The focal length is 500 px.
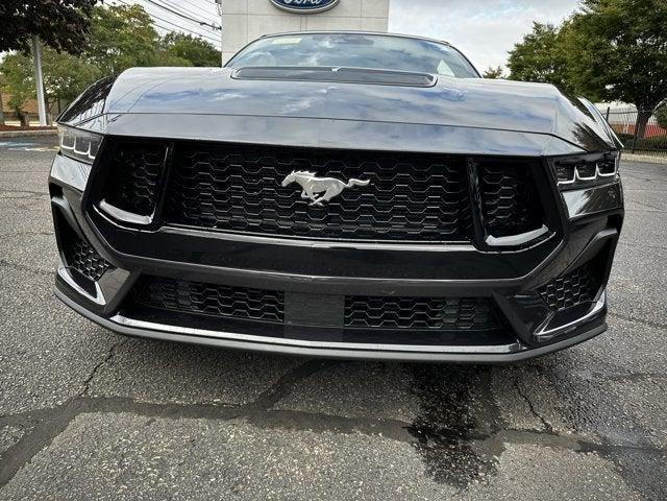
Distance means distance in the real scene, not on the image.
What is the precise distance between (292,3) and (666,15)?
13.8m

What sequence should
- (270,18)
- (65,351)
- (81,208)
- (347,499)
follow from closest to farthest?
(347,499) < (81,208) < (65,351) < (270,18)

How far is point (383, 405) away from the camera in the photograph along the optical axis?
191cm

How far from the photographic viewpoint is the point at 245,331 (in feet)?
5.57

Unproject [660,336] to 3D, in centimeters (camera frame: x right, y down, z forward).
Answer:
(169, 44, 259)

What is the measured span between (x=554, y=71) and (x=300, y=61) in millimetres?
33418

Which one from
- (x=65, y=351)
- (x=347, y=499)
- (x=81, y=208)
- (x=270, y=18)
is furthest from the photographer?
(x=270, y=18)

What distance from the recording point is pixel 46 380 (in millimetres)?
1962

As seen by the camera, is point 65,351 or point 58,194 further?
point 65,351

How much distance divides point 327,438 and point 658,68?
23069 mm

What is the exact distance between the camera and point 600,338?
100 inches

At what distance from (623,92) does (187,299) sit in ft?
78.5

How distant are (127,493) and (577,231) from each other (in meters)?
1.59

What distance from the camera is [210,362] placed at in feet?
6.99

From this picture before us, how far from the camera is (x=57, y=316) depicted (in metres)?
2.52

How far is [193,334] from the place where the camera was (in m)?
1.69

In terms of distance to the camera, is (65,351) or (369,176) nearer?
(369,176)

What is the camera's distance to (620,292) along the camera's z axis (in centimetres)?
324

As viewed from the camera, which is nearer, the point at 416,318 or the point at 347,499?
the point at 347,499

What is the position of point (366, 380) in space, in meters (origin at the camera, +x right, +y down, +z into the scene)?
(0.14, 0.54, 2.06)

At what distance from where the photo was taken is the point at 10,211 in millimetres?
4820

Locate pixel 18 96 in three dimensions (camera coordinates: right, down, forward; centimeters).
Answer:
(-1547, -754, 2456)

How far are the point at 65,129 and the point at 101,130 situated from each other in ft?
1.05
